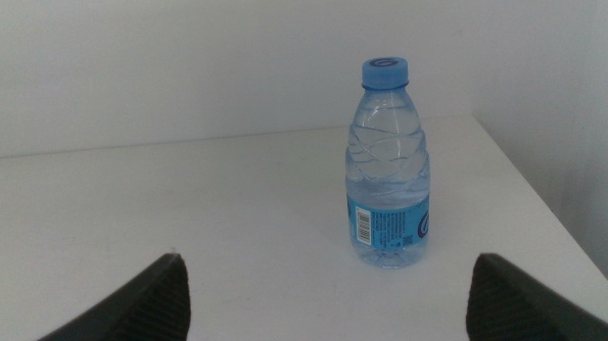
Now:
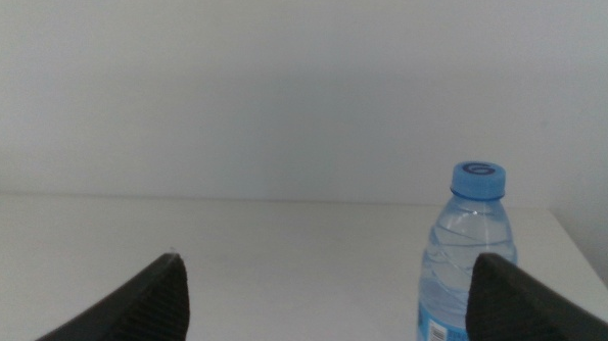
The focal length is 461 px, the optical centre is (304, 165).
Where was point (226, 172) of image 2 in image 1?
[162, 113]
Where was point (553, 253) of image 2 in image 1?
[474, 151]
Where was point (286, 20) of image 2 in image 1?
out of view
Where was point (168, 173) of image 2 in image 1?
[102, 121]
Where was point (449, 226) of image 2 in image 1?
[364, 122]
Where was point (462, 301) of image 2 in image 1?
[382, 187]
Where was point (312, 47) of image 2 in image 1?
out of view
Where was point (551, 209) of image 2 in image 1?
[473, 114]
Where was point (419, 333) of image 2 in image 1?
[350, 223]
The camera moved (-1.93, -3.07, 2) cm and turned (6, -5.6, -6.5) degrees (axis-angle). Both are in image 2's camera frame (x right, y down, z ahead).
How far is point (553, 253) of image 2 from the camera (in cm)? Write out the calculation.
Same point in image 1: (474, 151)
Lens distortion: small
With the camera's turn undone = (474, 151) rotated by (-6, 5.6, 6.5) degrees = (526, 223)
Parallax in y = 223 - 253 = -30 px
Pixels from centre = 223 - 165 = 58 px
Depth = (focal length · move down - pixels from centre · move ahead) / parallax = (461 · (-3.07) - 58 · 2) / (-30) = (-1415.27 - 116) / (-30) = -1531.27 / (-30) = 51.0 cm
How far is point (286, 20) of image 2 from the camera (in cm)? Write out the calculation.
Same point in image 1: out of view, so can't triangulate
Depth ≈ 55.4 cm
